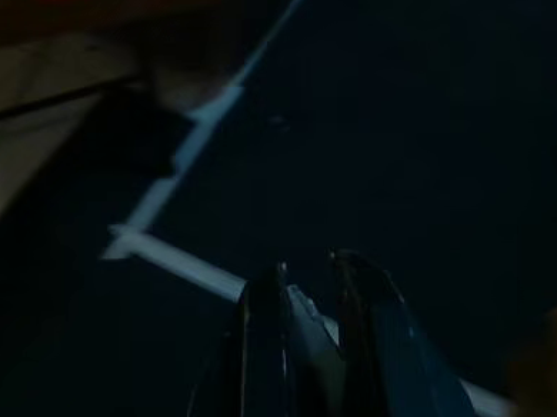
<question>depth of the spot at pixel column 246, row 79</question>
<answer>111.2 cm.</answer>
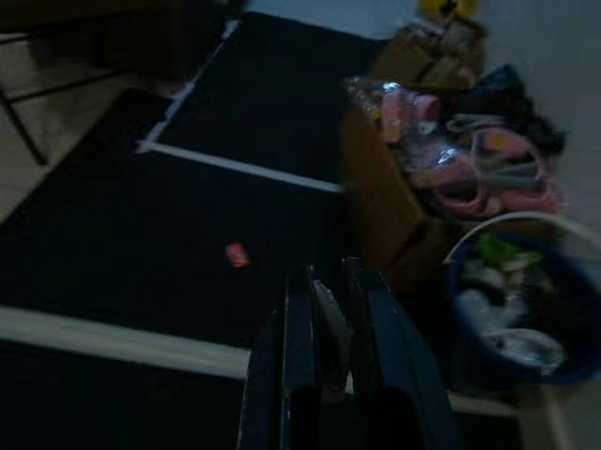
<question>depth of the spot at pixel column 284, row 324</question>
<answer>7.7 cm.</answer>
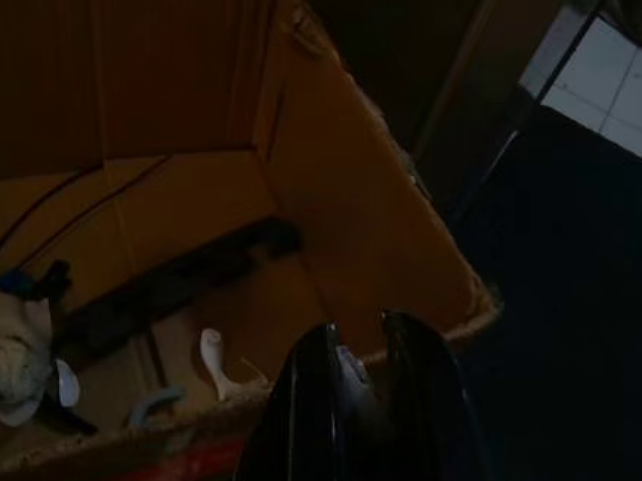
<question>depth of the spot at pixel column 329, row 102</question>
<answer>38.9 cm.</answer>
